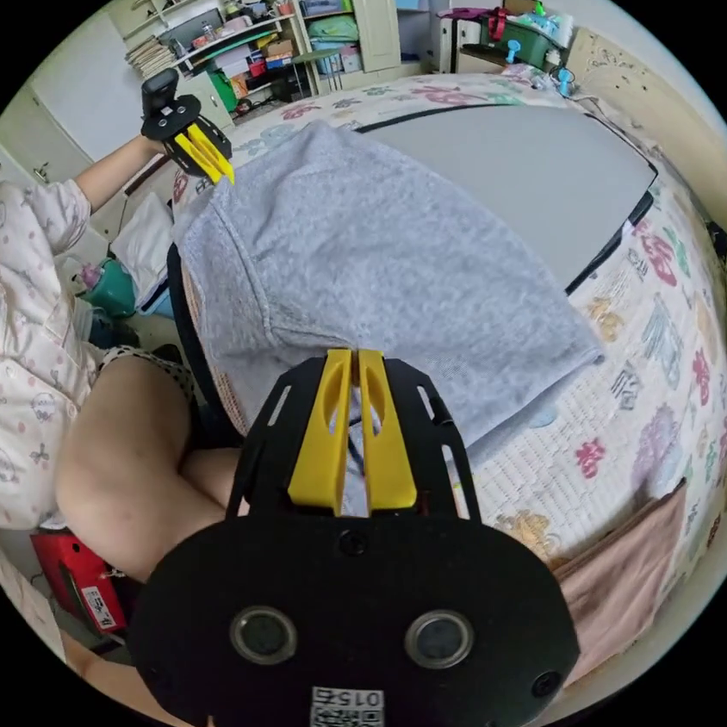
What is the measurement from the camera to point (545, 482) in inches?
12.73

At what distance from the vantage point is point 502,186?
0.428m

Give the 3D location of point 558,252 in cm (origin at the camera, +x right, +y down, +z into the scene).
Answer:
(40.2, -22.3, 37.6)

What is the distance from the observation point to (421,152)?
47.5 centimetres

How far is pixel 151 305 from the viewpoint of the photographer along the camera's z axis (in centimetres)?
89.9

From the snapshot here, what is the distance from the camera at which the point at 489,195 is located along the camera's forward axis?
42.2 cm

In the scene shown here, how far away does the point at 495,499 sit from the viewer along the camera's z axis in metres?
0.330

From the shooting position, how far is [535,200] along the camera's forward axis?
1.350ft

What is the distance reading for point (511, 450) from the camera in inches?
13.67

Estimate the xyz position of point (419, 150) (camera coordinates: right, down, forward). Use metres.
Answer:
(0.154, -0.549, 0.479)

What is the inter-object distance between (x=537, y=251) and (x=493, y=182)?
8.39 inches

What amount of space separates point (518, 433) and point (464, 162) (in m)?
0.621

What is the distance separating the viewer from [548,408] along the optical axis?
0.356 m

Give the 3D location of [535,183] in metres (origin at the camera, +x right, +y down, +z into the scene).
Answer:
(0.439, -0.446, 0.423)
